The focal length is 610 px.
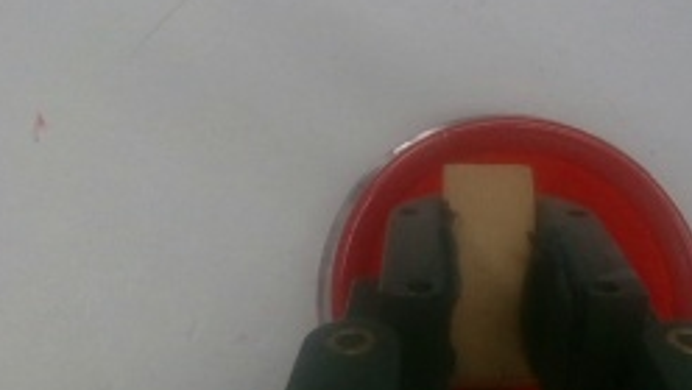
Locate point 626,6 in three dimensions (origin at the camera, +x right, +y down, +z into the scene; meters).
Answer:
(0.076, -0.051, 0.157)

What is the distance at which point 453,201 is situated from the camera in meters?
0.098

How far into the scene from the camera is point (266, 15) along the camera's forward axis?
15.8 centimetres

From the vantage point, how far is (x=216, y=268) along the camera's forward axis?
135mm

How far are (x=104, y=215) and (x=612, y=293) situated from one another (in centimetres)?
11.0

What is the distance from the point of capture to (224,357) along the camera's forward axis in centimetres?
12.8

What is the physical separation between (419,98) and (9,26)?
0.322ft

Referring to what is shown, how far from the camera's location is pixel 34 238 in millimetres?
139

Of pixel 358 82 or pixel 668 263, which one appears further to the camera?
pixel 358 82

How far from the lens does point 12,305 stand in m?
0.134

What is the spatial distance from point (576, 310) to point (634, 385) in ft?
0.037

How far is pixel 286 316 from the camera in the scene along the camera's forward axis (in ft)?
0.428

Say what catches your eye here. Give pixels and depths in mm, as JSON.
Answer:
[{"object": "small tan block", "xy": [489, 190], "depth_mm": 98}]

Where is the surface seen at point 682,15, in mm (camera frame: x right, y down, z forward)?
(91, -49, 156)

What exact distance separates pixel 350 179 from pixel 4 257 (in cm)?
7.4

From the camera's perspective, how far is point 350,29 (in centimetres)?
15.6

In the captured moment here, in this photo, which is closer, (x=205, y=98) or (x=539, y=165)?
(x=539, y=165)
